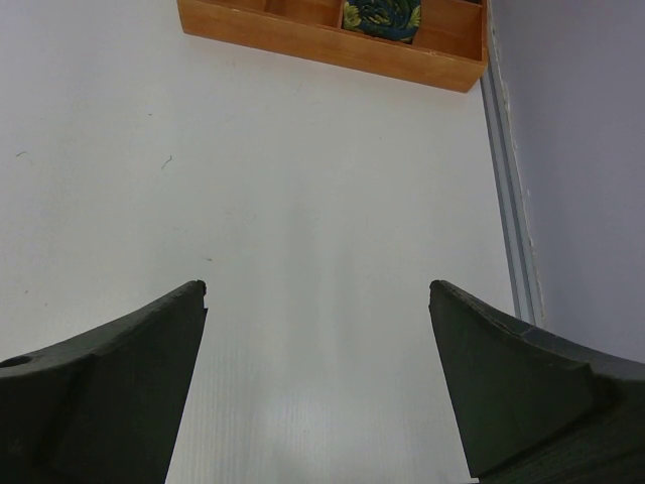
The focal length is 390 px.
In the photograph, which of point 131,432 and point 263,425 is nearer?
point 131,432

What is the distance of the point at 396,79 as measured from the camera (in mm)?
474

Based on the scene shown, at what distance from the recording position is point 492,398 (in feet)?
0.32

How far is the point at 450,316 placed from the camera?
0.416ft

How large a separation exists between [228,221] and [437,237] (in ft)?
0.73

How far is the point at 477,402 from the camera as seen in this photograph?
0.345 ft

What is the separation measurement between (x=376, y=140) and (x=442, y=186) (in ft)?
0.30

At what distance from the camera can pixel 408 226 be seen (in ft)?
1.39

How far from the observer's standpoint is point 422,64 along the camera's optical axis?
17.51 inches

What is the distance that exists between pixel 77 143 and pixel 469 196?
41.6cm

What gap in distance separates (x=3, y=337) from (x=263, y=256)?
9.04 inches

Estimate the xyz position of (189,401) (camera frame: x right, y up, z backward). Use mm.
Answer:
(-115, -138, -340)

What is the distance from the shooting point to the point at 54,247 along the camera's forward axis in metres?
0.36

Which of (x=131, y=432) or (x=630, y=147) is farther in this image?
(x=630, y=147)

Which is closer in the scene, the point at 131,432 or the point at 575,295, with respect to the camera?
the point at 131,432

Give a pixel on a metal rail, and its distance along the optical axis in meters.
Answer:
(508,232), 0.457 meters

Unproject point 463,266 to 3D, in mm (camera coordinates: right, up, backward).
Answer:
(151, -25, -420)

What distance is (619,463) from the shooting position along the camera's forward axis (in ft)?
0.20
